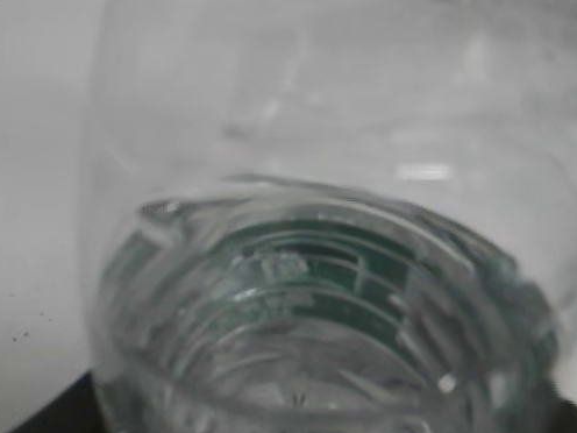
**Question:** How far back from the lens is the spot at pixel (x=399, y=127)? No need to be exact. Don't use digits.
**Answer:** Thirty-three centimetres.

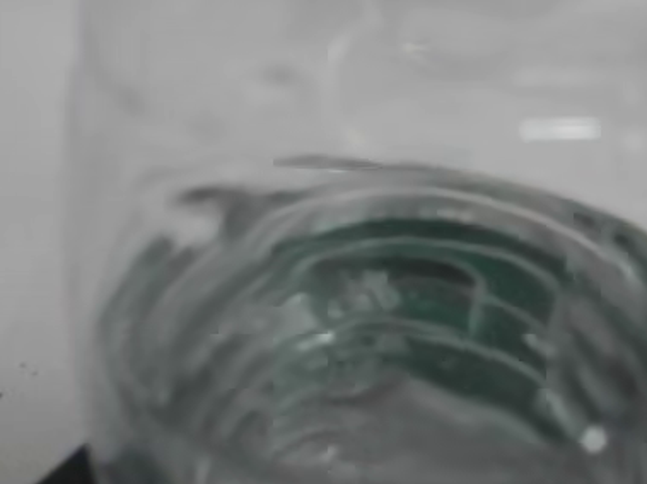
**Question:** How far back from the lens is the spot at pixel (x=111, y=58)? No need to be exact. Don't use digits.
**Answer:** Thirty-three centimetres.

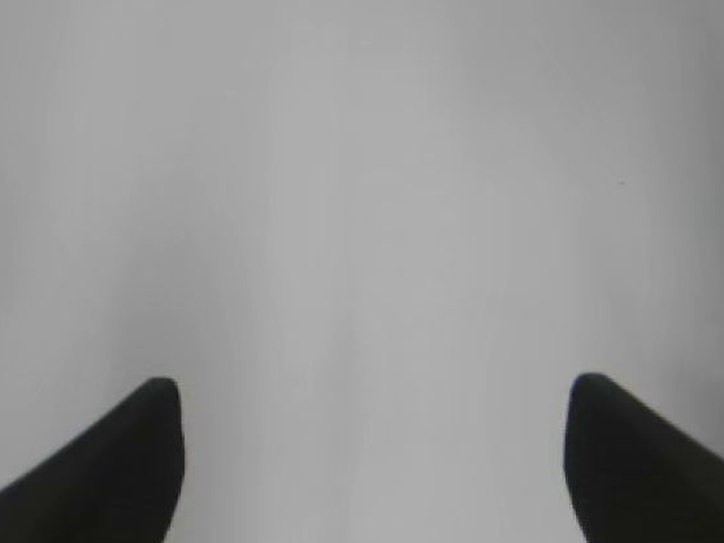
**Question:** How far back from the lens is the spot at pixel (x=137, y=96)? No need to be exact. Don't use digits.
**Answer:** Thirty-nine centimetres.

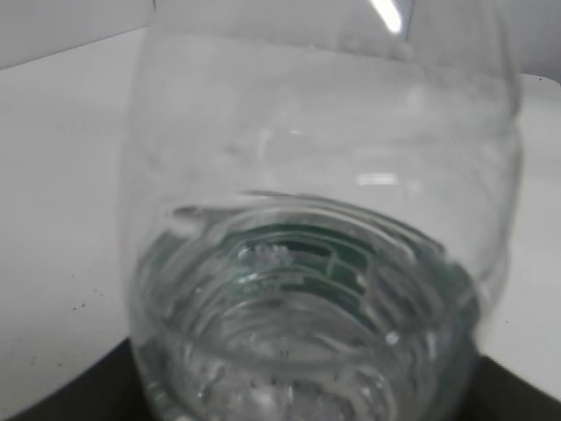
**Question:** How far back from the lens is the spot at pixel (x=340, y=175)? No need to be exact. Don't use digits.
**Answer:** Thirty centimetres.

